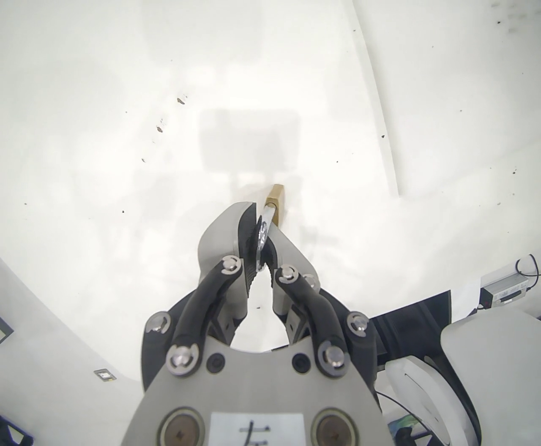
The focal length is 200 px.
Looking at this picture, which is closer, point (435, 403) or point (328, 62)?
point (328, 62)

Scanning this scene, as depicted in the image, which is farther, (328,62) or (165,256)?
(165,256)

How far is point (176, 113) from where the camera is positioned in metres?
0.14

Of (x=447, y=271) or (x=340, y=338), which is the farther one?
(x=447, y=271)

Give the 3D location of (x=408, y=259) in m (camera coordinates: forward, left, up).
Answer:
(0.193, -0.142, -0.035)

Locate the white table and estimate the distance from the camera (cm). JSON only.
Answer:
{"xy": [106, 105], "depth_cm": 13.1}

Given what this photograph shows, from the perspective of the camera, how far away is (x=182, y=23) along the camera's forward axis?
0.11 m

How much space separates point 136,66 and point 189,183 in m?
0.08

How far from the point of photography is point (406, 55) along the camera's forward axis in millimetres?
122

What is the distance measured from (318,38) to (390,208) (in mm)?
135

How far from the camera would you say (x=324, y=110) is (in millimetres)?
137

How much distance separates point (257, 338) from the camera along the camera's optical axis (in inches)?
9.18

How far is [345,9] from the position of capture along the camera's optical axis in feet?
0.37

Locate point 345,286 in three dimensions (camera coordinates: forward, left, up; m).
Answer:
(0.204, -0.083, -0.064)

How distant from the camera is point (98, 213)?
0.16 meters

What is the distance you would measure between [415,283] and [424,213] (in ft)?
0.27

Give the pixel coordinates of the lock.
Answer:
(276, 201)

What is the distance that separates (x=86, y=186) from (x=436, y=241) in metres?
0.31

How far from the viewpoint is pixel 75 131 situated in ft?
0.45
